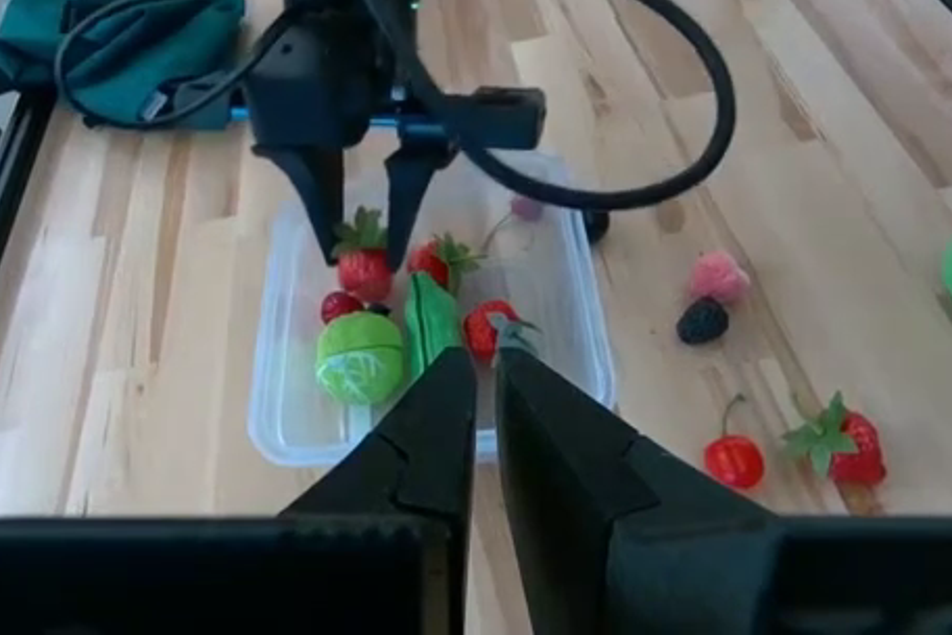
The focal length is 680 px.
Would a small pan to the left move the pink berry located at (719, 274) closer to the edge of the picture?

Yes

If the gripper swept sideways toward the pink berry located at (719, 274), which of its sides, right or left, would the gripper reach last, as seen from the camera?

Right

